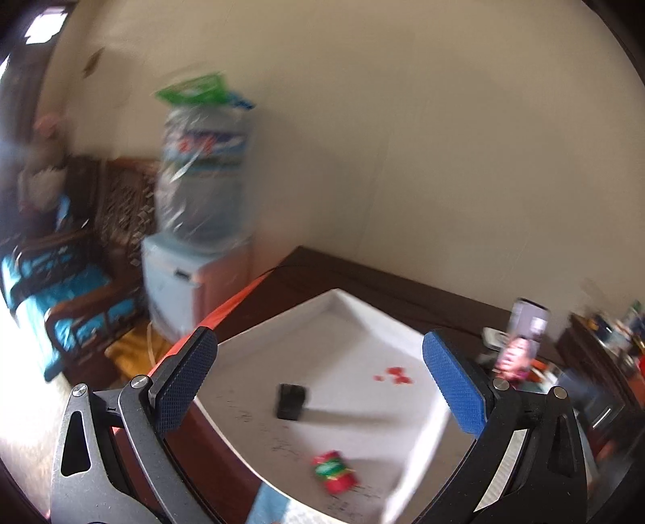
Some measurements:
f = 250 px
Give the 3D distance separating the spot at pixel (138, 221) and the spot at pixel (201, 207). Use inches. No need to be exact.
Approx. 20 inches

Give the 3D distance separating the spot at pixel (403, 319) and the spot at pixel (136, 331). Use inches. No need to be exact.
Approx. 34 inches

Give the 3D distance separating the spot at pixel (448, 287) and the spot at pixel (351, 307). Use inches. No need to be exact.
Approx. 17 inches

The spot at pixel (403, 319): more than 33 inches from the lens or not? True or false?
False

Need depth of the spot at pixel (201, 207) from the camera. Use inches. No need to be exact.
Approx. 21 inches

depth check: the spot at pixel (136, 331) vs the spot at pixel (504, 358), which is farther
The spot at pixel (136, 331)

